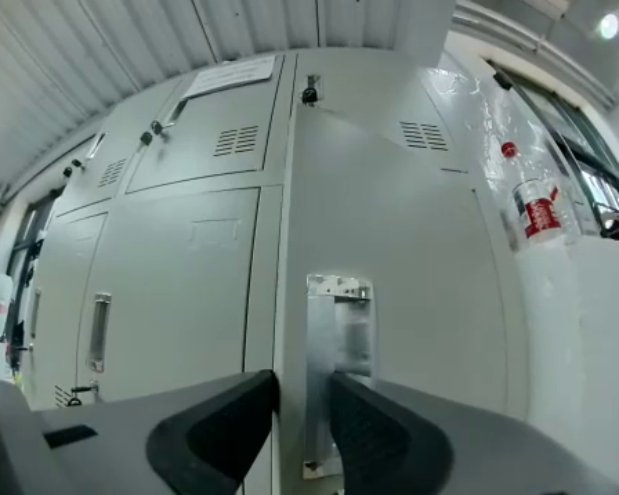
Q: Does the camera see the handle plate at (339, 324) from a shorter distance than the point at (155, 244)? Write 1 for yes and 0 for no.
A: 1
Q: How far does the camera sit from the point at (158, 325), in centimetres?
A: about 19.7cm
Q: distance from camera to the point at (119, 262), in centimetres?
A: about 23.4cm
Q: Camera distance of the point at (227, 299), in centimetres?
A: about 20.6cm
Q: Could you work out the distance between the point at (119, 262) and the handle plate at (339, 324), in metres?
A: about 0.315m
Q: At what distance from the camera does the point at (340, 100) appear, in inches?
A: about 12.8in
